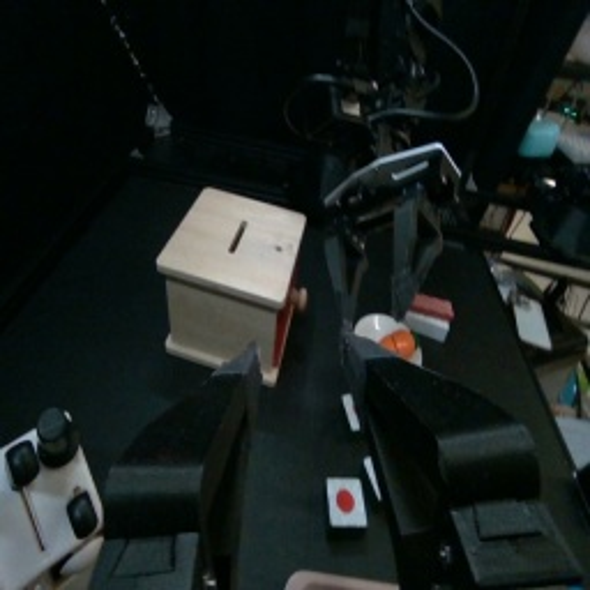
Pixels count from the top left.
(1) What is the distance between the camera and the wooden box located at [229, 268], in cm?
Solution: About 40.5 cm from the camera.
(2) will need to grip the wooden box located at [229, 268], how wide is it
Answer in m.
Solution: Best guess: 0.146 m.
